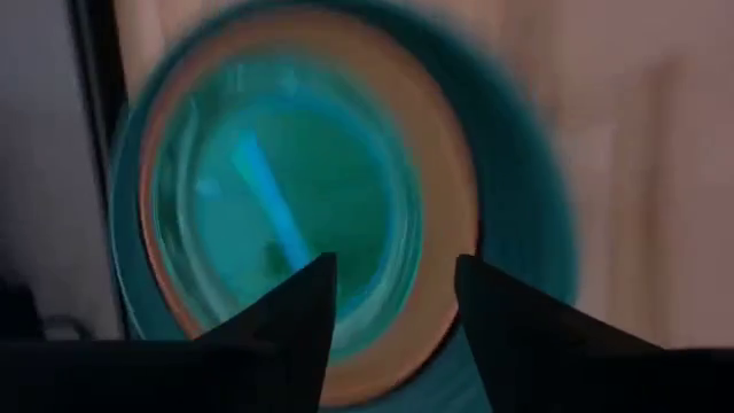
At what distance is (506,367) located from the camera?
3.04 inches

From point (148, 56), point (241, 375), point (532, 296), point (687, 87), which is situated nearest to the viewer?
point (241, 375)

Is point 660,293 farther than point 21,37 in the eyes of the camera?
No

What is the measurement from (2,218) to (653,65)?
36.5 centimetres

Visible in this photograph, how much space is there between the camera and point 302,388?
6.8 cm

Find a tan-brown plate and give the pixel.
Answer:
(442, 126)

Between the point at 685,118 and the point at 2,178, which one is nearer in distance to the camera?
the point at 685,118

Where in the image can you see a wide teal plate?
[522,172]

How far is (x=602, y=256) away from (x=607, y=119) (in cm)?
6.0

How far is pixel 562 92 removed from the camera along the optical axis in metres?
0.161

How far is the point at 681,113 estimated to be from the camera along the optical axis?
148 millimetres

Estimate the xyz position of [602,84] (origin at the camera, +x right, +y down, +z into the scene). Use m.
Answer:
(0.099, -0.053, 0.156)

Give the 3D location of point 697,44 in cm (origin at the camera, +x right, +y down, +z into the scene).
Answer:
(12.8, -6.5, 14.3)

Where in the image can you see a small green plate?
(287,207)

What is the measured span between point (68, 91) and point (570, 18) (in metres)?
0.274

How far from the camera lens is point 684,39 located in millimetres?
145

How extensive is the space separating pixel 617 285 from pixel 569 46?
0.107 meters

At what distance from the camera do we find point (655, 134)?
15.2 centimetres

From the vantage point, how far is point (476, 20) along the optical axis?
6.63 inches

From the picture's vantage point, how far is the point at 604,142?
0.521ft
